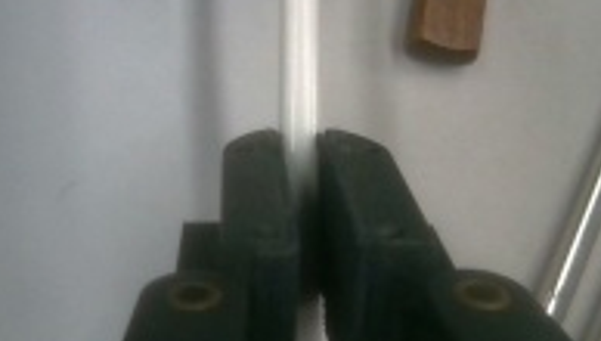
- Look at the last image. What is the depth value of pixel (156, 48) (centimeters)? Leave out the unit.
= 14.7
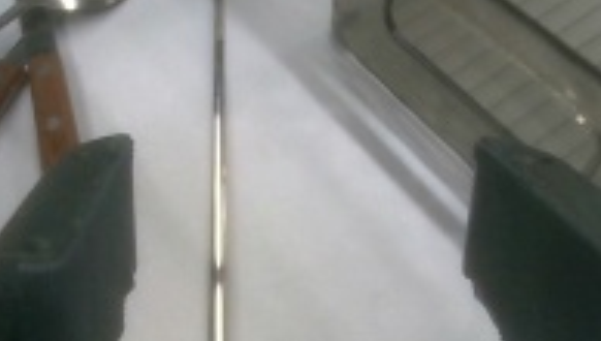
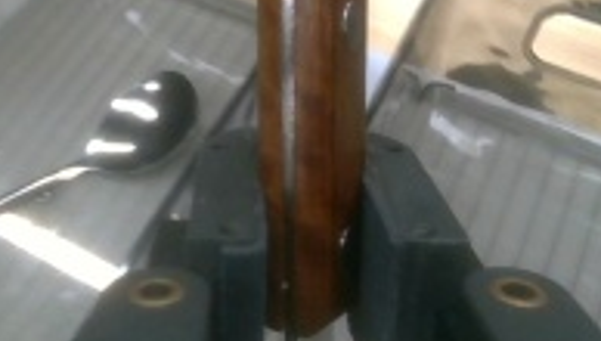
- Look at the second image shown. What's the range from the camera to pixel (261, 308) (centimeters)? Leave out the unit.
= 21.7
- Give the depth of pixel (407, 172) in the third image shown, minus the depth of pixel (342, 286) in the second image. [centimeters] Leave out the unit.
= -12.8
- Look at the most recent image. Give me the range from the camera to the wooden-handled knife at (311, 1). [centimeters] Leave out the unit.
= 8.2
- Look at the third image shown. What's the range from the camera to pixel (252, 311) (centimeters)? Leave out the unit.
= 7.7
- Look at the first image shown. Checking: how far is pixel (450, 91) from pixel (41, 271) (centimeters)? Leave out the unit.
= 9.9
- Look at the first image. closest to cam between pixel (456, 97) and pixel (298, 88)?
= pixel (298, 88)
